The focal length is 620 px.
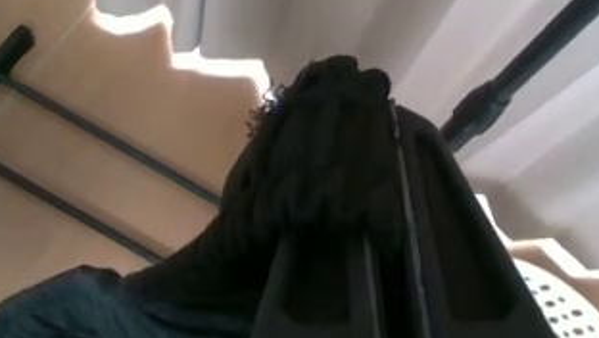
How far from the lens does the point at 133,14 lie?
1394 mm

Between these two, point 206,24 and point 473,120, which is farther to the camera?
point 206,24

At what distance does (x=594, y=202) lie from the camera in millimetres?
1192

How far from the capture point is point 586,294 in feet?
4.54

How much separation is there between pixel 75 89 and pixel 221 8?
372mm

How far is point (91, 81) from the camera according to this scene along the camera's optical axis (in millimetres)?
1349

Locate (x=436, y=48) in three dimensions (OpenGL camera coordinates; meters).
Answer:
(0.233, 0.203, -1.056)

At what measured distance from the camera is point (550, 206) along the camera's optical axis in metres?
1.27

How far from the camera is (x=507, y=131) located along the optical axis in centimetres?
112.6

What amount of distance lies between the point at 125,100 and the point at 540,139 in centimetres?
84.2

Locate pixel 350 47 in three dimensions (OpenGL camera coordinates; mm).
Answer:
(99, 235, -1209)

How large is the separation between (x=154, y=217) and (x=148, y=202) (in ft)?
0.11

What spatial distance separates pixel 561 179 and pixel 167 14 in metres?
0.90

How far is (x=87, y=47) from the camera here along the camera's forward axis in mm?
1376

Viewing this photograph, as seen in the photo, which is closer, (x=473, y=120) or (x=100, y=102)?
(x=473, y=120)

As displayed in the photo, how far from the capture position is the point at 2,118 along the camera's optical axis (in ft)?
4.22

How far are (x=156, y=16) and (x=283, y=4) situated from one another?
363mm

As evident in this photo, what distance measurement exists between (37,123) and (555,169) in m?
1.03

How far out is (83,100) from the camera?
133.2 cm

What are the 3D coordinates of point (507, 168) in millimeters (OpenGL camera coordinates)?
(421, 1, -1255)
